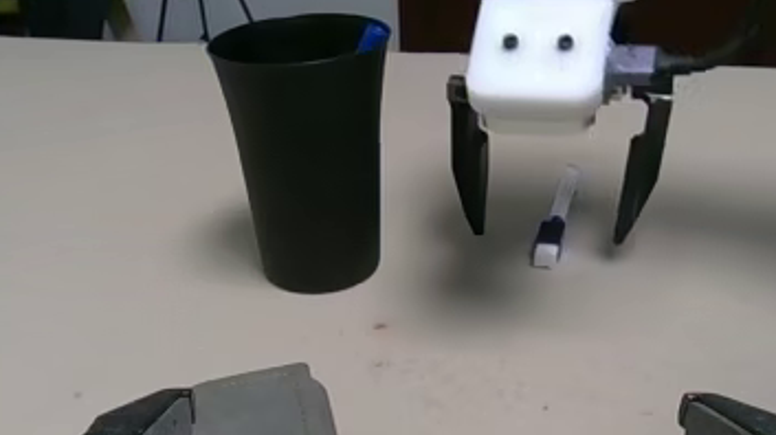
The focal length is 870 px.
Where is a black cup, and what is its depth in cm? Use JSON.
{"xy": [302, 77], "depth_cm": 34.6}
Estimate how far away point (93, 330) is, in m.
0.403
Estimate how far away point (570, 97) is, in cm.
30.1
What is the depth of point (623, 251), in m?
0.427
